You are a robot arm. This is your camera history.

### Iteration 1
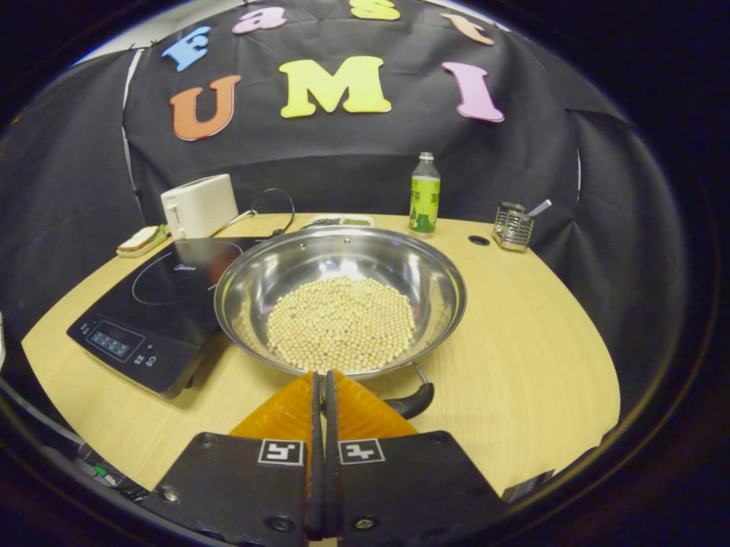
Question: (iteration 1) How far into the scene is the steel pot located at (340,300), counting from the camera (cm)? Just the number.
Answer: 30.9


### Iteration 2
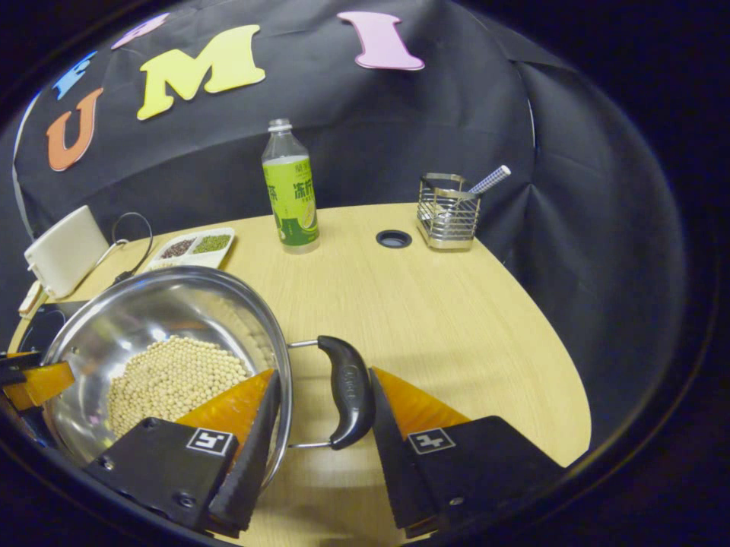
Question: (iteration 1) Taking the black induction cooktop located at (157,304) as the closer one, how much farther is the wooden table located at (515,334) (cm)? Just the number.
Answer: 4.8

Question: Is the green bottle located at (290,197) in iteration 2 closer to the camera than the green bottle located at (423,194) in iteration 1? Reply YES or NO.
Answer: YES

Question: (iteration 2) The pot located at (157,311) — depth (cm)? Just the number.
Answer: 19.2

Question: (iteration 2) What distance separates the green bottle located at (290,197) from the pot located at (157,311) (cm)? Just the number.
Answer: 22.7

